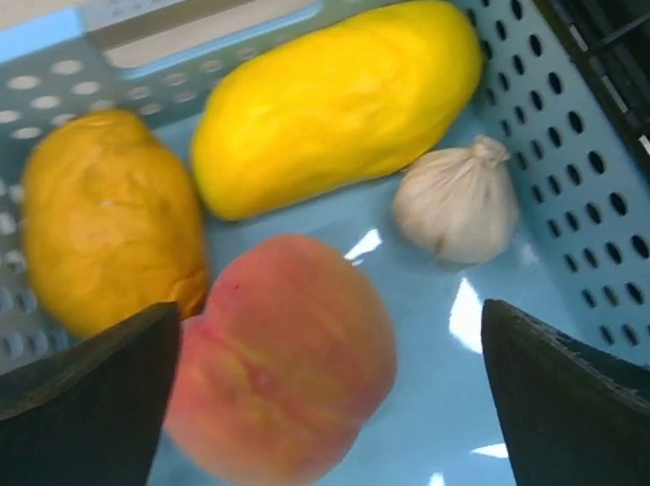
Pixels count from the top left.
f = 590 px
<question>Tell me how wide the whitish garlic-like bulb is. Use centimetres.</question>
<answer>A grasp on the whitish garlic-like bulb requires a jaw opening of about 4.4 cm.</answer>
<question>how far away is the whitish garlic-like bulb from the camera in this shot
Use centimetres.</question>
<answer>The whitish garlic-like bulb sits 20.9 cm from the camera.</answer>
